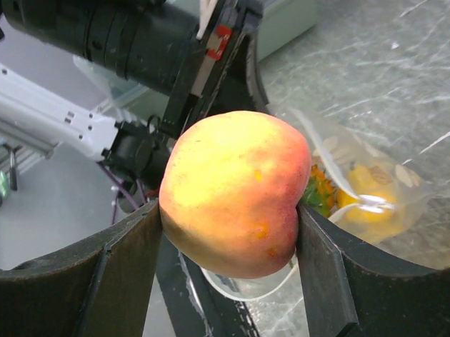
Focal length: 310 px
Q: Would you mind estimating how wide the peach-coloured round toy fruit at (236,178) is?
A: 2.3 inches
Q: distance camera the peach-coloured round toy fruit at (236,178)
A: 4.8 inches
